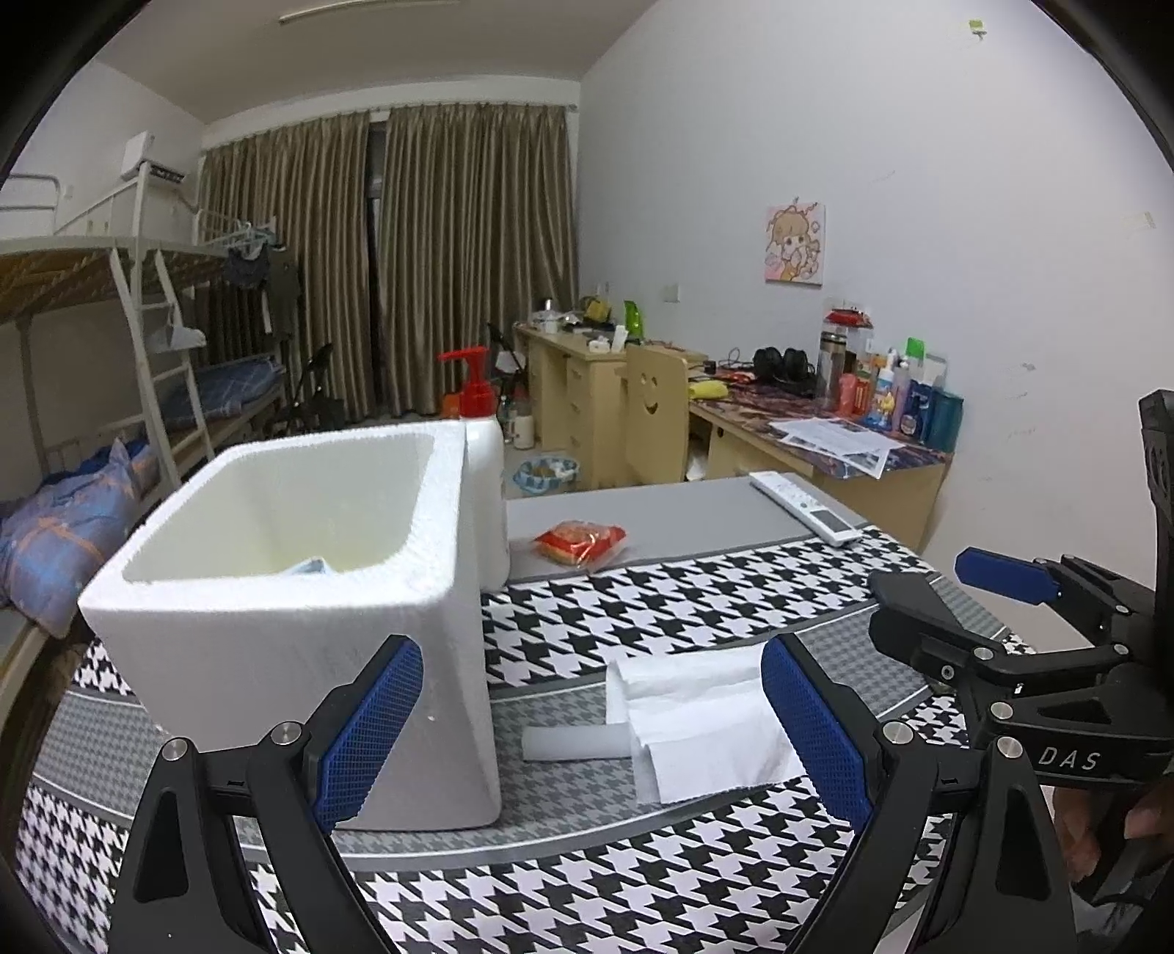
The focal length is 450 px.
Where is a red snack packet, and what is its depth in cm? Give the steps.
Pixel: (572, 544)
Edge pixels: (537, 538), (618, 550)
Apparent size = sqrt((618 - 537)**2 + (550 - 538)**2) = 82 px
Actual size ~ 7.7 cm
Depth = focal length * actual size / apparent size = 450 * 7.7 / 82 = 42.3 cm
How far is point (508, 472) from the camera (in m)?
2.467
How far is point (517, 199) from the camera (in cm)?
299.7
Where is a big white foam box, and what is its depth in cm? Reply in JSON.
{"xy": [226, 647], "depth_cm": 10.6}
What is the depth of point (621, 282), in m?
2.649
